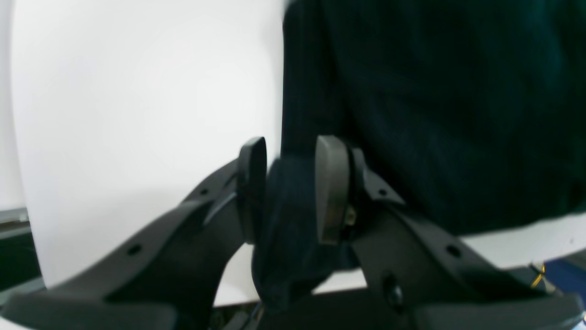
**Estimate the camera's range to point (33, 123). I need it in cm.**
It's 25.7 centimetres away.

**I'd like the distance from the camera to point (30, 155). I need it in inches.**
I'd say 10.4 inches.

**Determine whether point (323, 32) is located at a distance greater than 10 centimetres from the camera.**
yes

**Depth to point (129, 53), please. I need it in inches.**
Around 9.1 inches.

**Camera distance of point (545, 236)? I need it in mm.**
It's 181 millimetres away.

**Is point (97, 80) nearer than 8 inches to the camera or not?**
no

